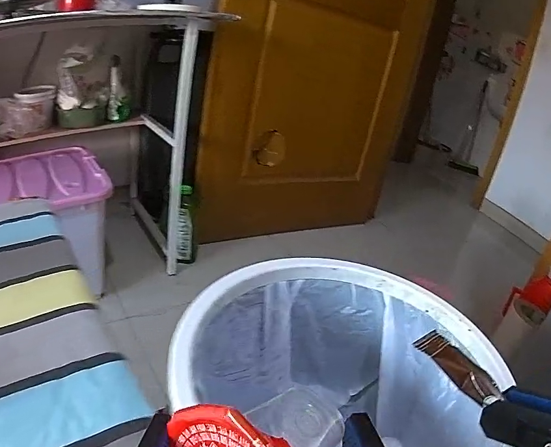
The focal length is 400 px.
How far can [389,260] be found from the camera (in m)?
1.489

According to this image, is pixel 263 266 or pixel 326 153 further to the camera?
pixel 326 153

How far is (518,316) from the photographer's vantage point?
34.11 inches

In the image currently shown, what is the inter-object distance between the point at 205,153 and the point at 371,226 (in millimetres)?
866

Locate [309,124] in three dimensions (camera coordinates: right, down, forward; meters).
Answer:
(0.111, -0.333, 1.303)

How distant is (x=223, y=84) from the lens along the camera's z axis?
1.085m

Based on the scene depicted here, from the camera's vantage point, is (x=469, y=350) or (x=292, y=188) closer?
(x=469, y=350)

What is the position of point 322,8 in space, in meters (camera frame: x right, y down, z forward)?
(0.144, -0.675, 1.105)

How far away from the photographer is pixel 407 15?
126.7 centimetres

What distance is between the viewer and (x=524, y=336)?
84.0 cm

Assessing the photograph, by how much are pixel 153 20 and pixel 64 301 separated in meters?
0.804

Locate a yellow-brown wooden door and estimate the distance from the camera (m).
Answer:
(306, 78), 1.212 m

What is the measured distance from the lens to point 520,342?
2.783 feet

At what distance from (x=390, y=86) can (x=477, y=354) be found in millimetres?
1315

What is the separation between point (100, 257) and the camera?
0.921m

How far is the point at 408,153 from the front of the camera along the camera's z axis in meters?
2.921

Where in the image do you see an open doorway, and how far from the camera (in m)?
(482, 58), 2.998 m

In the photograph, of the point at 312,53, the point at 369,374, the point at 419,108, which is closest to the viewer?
the point at 369,374

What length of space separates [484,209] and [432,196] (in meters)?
0.391
